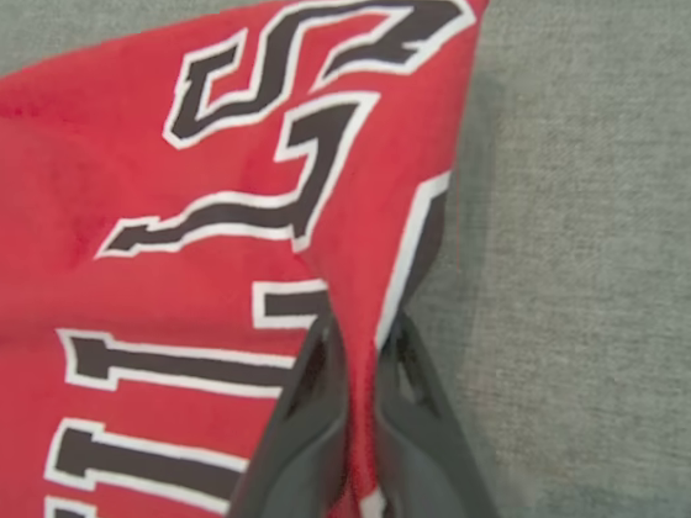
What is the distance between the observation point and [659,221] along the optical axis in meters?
0.123

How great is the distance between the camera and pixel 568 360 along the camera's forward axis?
0.391ft

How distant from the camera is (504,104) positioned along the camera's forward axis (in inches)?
5.54

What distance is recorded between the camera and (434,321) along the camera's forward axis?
129 millimetres

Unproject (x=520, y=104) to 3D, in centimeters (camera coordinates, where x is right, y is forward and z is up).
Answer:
(4.0, 14.0, 3.5)

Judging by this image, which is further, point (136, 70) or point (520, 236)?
point (136, 70)

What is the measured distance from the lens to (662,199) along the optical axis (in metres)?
0.124

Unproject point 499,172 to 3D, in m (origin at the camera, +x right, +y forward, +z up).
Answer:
(0.034, 0.135, 0.019)

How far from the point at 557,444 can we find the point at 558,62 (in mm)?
85

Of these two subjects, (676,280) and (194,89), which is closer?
(676,280)

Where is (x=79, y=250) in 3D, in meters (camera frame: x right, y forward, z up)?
(-0.066, 0.148, 0.002)

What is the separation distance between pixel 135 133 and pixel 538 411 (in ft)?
0.383

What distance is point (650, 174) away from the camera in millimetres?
126

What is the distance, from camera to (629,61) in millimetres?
136

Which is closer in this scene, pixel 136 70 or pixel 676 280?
pixel 676 280

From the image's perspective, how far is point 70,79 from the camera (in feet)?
0.541

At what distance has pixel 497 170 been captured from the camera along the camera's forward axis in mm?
136

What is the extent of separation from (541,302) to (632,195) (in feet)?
0.096

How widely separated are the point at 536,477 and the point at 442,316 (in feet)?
0.119

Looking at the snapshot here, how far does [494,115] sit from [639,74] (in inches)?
1.26

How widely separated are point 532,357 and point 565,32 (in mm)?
77
